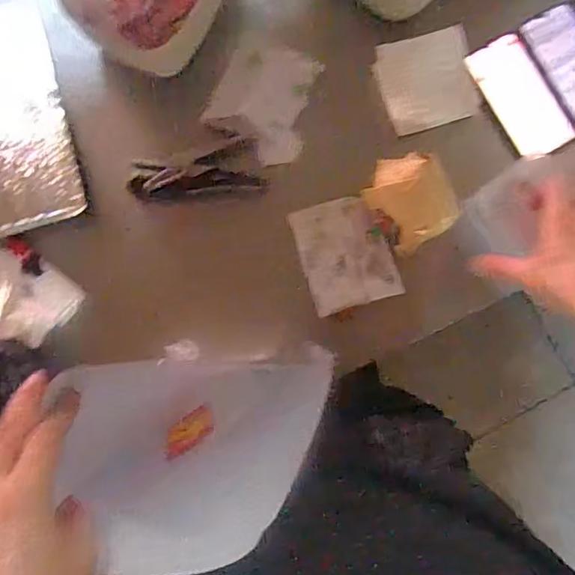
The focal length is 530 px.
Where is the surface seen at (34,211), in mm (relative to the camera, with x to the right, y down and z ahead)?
(-307, -92, 648)

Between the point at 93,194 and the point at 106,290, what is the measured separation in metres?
0.120

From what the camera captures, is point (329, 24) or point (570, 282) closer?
point (570, 282)

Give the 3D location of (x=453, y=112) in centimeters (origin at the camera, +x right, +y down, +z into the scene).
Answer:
(20.8, -22.0, 67.0)

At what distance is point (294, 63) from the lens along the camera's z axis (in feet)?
2.245

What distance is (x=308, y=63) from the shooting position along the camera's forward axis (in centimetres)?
68.7

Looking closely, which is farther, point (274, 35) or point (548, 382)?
point (274, 35)

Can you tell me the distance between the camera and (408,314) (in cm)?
63.9

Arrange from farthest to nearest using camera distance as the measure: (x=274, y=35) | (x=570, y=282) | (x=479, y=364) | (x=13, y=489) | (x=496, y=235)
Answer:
(x=274, y=35) > (x=496, y=235) > (x=479, y=364) > (x=570, y=282) > (x=13, y=489)

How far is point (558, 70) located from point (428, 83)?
168 mm

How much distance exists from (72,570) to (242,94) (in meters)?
0.546

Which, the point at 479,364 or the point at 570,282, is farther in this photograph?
the point at 479,364

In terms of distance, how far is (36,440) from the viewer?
341mm

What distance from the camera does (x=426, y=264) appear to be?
2.065 feet

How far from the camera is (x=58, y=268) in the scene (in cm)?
65.9

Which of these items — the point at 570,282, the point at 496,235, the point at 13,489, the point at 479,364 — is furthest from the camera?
the point at 496,235

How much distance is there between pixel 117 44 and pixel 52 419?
0.471 meters

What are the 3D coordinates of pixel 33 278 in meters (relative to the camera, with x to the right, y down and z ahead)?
(-0.311, -0.011, 0.651)

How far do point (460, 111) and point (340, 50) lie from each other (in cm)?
17.4

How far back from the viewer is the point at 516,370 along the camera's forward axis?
1.683 feet

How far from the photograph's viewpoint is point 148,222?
66.6 cm

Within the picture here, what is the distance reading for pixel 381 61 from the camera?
2.185 ft

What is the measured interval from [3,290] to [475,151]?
0.603 metres
